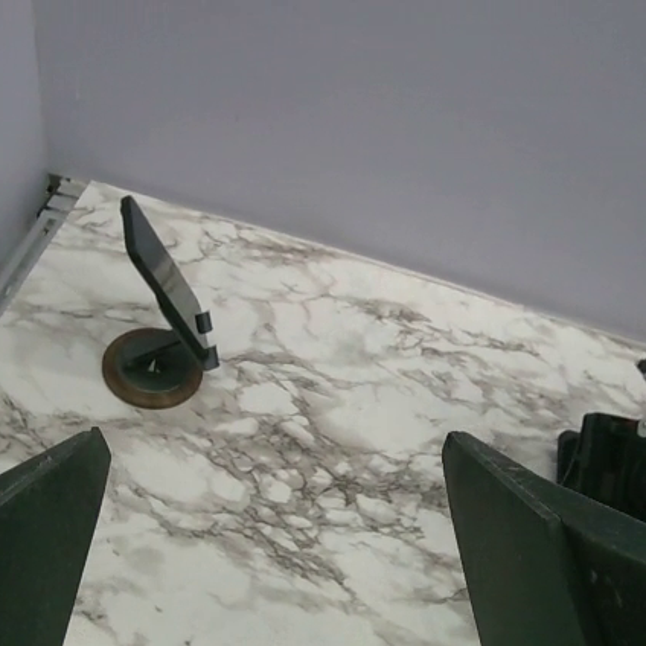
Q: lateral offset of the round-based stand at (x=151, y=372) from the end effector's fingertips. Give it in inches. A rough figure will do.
left 5
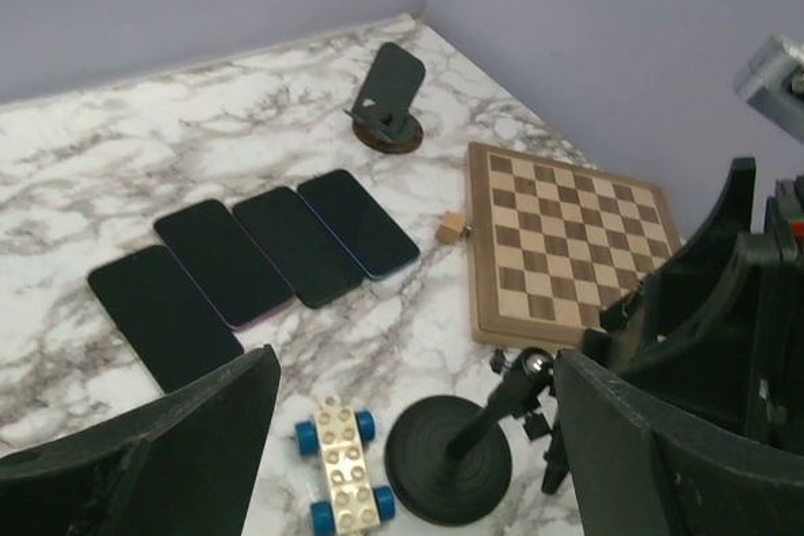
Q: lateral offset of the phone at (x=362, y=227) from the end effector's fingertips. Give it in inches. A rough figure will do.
left 3
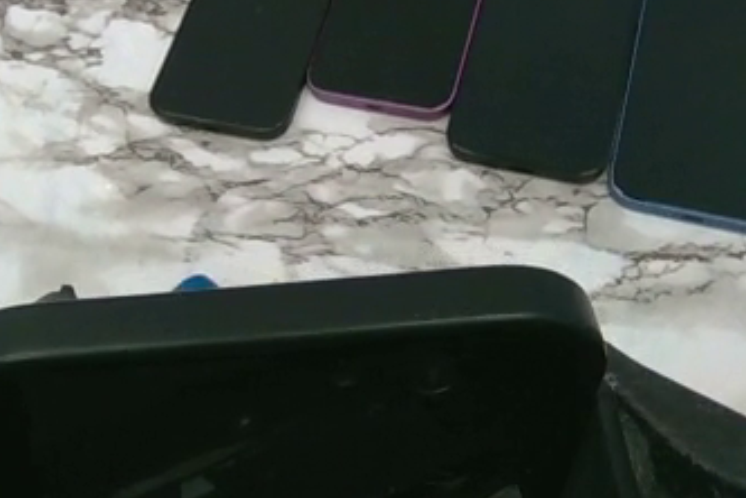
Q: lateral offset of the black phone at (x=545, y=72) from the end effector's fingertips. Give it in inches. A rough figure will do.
right 4
